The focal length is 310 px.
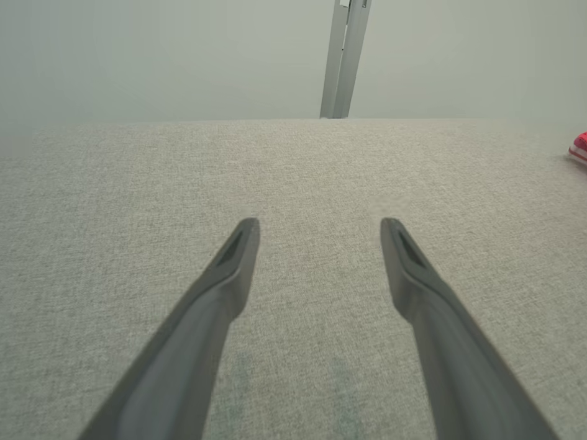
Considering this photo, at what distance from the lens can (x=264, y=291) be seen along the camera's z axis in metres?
0.171

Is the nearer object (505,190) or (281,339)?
(281,339)

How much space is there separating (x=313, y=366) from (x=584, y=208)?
299 millimetres

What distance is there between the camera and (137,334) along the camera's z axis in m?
0.150

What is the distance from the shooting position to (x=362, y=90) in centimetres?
67.6

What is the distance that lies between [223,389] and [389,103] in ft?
2.394

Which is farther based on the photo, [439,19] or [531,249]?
[439,19]

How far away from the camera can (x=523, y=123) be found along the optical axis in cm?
45.1

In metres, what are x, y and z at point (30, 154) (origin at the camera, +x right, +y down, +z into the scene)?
(-0.229, -0.057, 0.265)

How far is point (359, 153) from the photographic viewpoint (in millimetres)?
301

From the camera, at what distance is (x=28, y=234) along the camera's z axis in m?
0.192

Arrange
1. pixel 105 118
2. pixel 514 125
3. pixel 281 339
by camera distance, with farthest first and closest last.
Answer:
pixel 105 118 > pixel 514 125 > pixel 281 339

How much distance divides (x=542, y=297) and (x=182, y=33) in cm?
61.8

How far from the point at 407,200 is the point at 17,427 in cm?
25.9

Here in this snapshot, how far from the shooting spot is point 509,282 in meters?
0.189

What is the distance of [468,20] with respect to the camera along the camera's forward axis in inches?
24.43

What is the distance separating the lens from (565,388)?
144 millimetres

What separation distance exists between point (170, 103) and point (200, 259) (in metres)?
0.516

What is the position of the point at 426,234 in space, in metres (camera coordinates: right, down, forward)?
(0.097, 0.011, 0.215)

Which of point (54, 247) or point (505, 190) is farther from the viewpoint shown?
point (505, 190)

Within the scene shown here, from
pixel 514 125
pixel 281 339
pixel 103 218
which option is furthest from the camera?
pixel 514 125

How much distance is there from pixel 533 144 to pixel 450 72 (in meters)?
0.414

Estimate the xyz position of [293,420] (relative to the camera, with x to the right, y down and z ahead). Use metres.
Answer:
(0.000, 0.085, 0.129)
